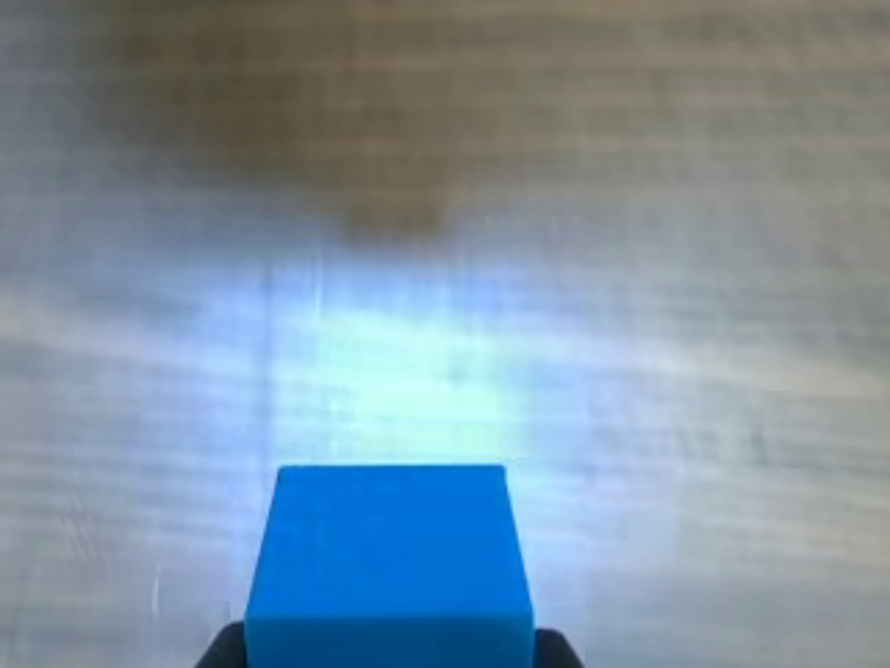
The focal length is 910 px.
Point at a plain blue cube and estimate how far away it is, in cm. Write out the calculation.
Location: (392, 638)
Opposite edges: (248, 640), (533, 640)
Size in the image = 533 − 248 = 285 px
True size ≈ 2.6 cm
Depth = focal length × true size / size in the image = 910 × 2.6 / 285 = 8.3 cm
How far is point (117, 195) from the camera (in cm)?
15.9
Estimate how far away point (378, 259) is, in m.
0.165
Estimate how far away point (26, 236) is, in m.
0.162
